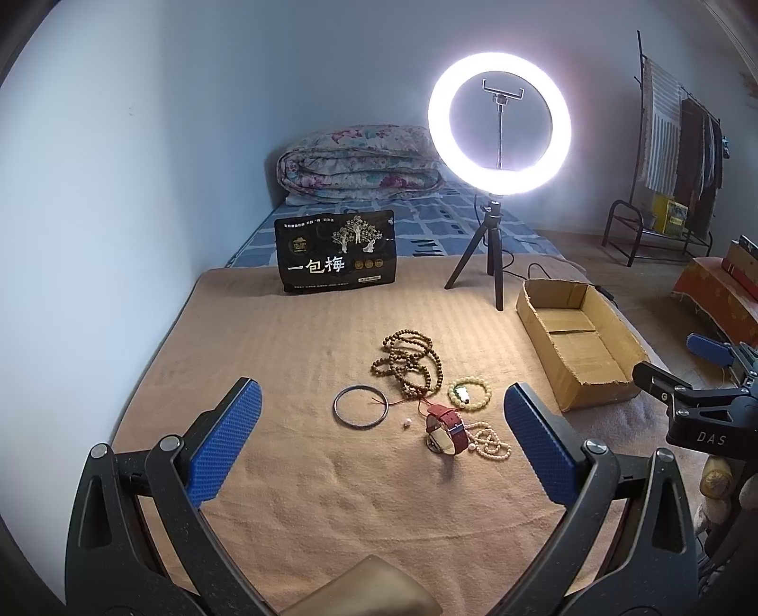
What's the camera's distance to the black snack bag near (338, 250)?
I'd say 56.6 centimeters.

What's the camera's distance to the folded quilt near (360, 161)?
I'd say 112.5 centimeters.

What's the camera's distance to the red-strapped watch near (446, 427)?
I'd say 27.8 centimeters.

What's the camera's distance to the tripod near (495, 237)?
I'd say 51.4 centimeters.

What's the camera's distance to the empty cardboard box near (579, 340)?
I'd say 43.3 centimeters.

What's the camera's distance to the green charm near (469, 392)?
I'd say 37.4 centimeters.

